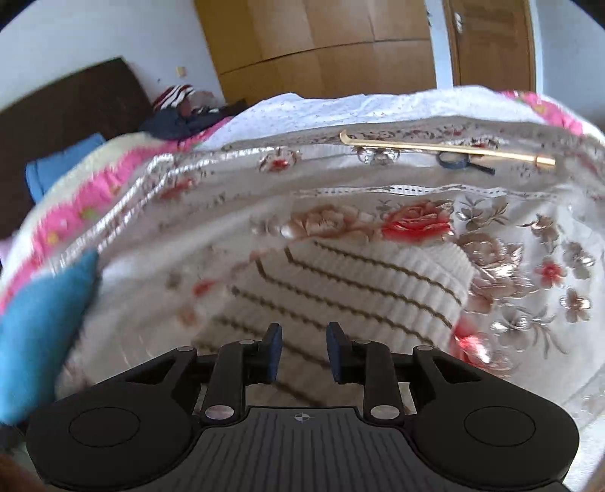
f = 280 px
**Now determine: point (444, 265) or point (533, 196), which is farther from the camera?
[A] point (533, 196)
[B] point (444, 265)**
[A] point (533, 196)

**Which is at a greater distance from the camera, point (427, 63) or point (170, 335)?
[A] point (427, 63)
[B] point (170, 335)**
[A] point (427, 63)

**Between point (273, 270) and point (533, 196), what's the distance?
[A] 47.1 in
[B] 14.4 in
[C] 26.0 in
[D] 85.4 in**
[B] 14.4 in

